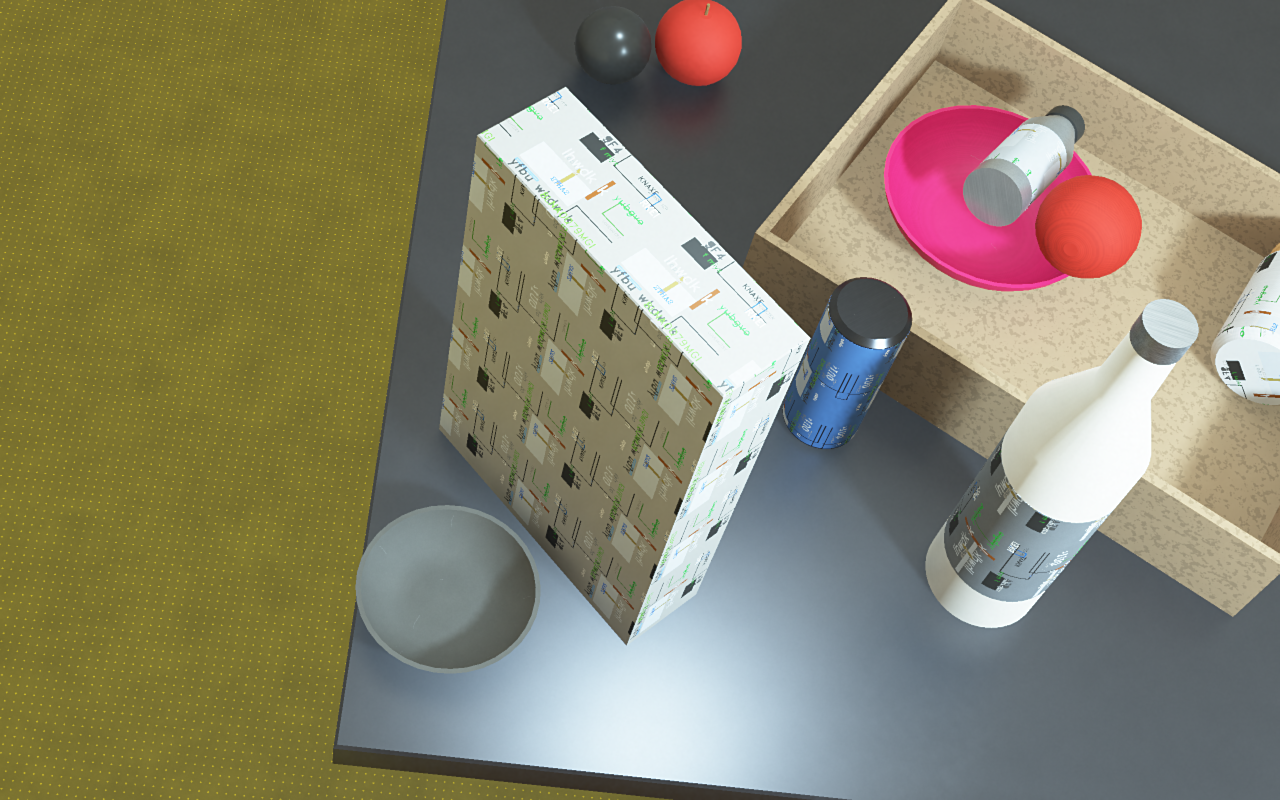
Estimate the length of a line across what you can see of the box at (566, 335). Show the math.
Actual span ≈ 21.5 cm
Opposite edges: (465, 231), (733, 507)
Apparent span = √((733 − 465)² + (507 − 231)²) = 385 px
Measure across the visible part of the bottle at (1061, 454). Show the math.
Actual span ≈ 7.4 cm
Opposite edges: (1016, 417), (1119, 502)
Apparent span = √((1119 − 1016)² + (502 − 417)²) = 134 px
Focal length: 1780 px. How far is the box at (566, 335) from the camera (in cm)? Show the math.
Depth = focal length × actual span / apparent span = 1780 × 21.5 / 385 = 99.4 cm
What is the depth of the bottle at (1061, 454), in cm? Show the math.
Depth = focal length × actual span / apparent span = 1780 × 7.4 / 134 = 98.3 cm
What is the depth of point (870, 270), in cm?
127.6
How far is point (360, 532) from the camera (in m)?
2.138
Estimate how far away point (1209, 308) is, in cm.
130.9
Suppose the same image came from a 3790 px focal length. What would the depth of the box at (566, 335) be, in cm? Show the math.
Depth = focal length × actual span / apparent span = 3790 × 21.5 / 385 = 211.6 cm
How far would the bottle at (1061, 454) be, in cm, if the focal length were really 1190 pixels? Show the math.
Depth = focal length × actual span / apparent span = 1190 × 7.4 / 134 = 65.7 cm
